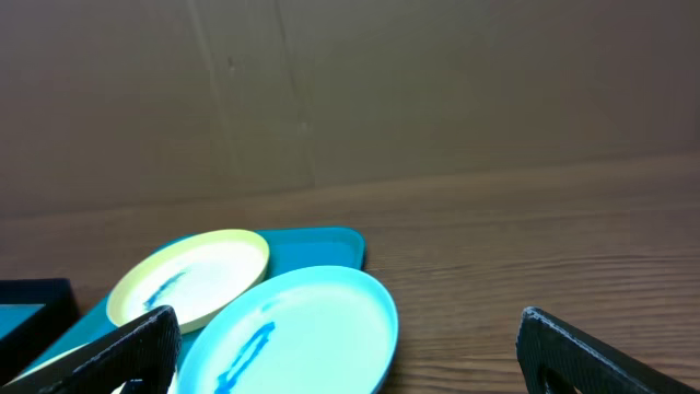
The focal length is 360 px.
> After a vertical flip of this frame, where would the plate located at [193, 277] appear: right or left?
left
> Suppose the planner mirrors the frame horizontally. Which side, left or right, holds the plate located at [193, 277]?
right
